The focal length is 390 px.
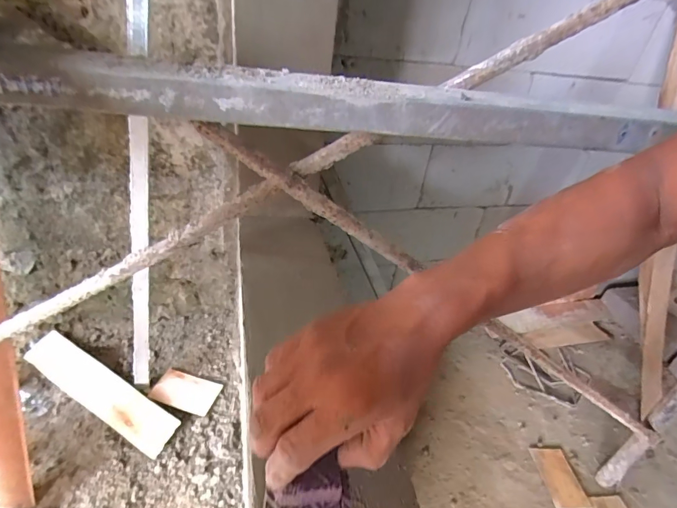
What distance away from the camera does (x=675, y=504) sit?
41.30 inches

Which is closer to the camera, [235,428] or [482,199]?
[235,428]

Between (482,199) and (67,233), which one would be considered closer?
(67,233)

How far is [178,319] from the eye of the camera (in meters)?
1.298

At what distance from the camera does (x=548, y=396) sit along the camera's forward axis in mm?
1279

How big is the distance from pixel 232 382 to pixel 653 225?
1.084 m

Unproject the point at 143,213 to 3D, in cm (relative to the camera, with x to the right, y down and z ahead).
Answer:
(-44.6, -9.4, 90.0)

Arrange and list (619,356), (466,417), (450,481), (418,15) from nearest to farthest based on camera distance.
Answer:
(418,15) → (450,481) → (466,417) → (619,356)

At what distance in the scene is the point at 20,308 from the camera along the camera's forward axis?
1.129 metres

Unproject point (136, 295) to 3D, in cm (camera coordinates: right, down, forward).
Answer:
(-51.8, 10.7, 100.9)

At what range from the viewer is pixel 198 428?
3.435ft

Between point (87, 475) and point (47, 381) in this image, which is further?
point (47, 381)

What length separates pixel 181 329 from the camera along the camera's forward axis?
1.283 meters

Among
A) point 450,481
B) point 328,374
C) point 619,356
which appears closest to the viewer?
point 328,374

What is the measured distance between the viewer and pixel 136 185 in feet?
2.862

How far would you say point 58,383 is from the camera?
1.112m

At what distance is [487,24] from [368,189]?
468mm

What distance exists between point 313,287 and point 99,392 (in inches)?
35.38

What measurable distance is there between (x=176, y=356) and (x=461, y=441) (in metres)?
0.883

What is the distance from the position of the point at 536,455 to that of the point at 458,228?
0.693m

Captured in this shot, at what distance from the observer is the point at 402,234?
122.5cm

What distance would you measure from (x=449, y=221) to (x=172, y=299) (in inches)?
35.76

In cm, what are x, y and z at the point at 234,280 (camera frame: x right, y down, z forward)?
(-33.3, 8.4, 125.7)
